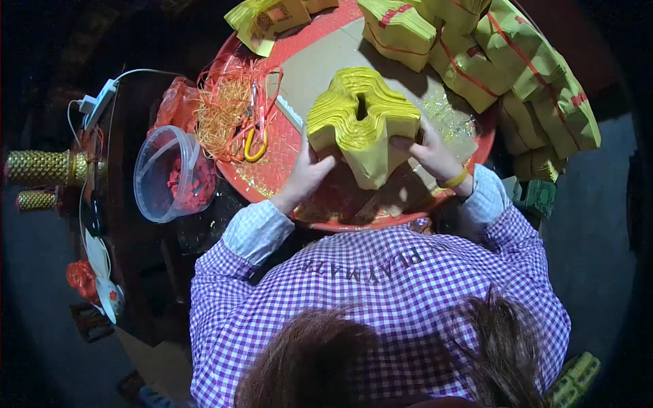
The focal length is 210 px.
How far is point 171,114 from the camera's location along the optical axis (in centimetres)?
39.6

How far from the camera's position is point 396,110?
9.59 inches

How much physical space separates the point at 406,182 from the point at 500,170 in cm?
26.9

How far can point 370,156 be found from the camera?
250 millimetres

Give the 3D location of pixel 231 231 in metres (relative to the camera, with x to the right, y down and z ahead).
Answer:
(-0.150, 0.047, 0.326)

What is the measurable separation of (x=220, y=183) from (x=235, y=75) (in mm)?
301

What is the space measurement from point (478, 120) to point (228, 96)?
1.994ft

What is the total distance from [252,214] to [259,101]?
0.969 feet

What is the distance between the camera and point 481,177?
0.852 ft

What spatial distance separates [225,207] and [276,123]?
0.785 ft

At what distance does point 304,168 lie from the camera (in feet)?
0.989

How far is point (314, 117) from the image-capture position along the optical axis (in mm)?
267

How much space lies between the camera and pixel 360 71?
0.888 ft

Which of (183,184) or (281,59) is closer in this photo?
(183,184)

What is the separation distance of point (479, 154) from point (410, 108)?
10.50 inches

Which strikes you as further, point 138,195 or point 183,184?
point 138,195

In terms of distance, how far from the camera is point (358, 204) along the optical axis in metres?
0.415

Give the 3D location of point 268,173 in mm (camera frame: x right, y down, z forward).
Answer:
(-118, -67, 454)

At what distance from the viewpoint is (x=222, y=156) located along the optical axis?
44.6 centimetres

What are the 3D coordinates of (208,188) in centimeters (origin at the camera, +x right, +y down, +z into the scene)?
(-29.0, -3.9, 48.1)
